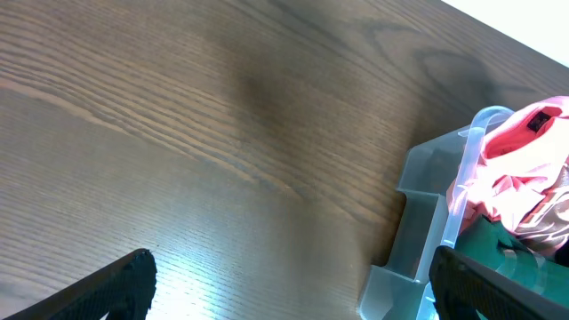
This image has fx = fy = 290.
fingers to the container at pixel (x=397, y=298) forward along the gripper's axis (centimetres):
14
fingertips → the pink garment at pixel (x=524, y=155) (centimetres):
26
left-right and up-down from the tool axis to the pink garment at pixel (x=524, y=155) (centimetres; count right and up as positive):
(20, -3)
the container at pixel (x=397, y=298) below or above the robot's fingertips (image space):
below
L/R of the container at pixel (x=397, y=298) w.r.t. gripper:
right
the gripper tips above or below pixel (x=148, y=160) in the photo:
below
